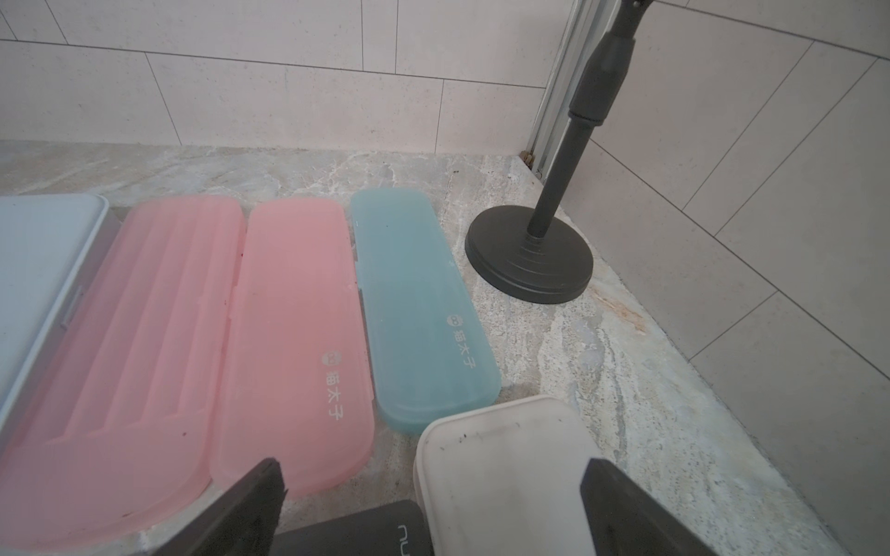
[INFO] estimated depth of the white case near [499, 471]: 15.6 cm
[INFO] the white case near [499, 471] L/R: right
[INFO] Euclidean distance to the black case near [356, 529] from fingertips: 6.0 cm
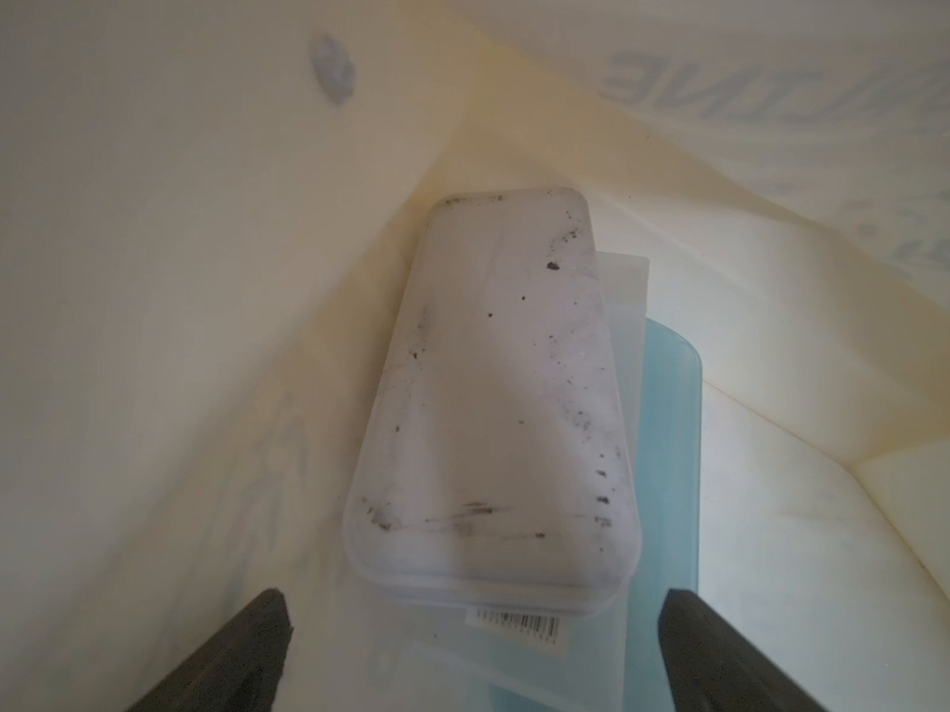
[INFO] estimated depth of the scuffed white pencil case near [498, 395]: 11.9 cm
